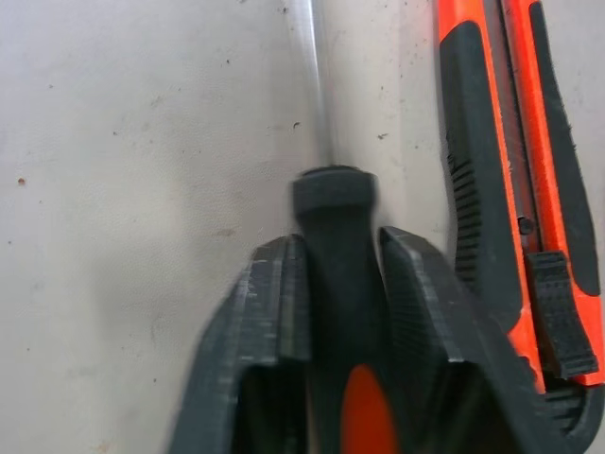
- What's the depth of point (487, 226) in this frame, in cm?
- Maybe 9.4 cm.
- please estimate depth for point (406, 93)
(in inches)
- Point (406, 93) sits about 4.3 in away.
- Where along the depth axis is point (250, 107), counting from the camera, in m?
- 0.105 m.
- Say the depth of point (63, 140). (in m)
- Maybe 0.100 m.
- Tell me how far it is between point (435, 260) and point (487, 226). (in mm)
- Approximately 28 mm.
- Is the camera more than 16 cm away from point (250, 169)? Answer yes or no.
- no
